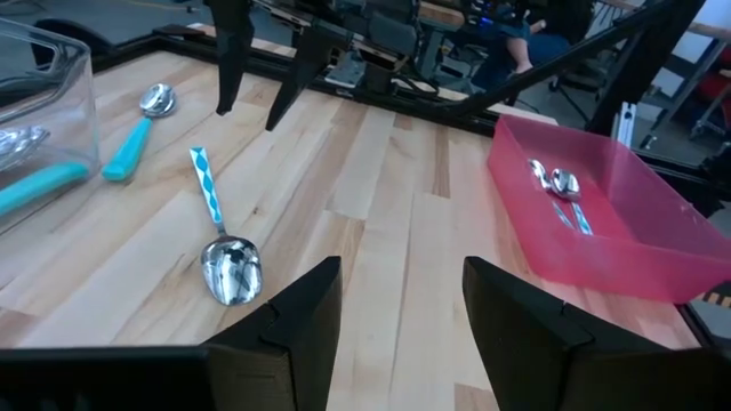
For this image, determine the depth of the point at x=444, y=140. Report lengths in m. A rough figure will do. Looks like 0.56 metres.
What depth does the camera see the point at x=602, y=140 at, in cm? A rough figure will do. Somewhere near 52 centimetres.
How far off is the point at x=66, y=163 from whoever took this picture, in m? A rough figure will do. Maybe 0.31 metres.
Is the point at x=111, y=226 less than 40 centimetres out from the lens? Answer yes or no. Yes.
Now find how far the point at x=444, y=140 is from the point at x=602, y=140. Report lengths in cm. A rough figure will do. I get 22 centimetres.
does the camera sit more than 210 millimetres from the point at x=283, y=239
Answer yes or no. Yes.
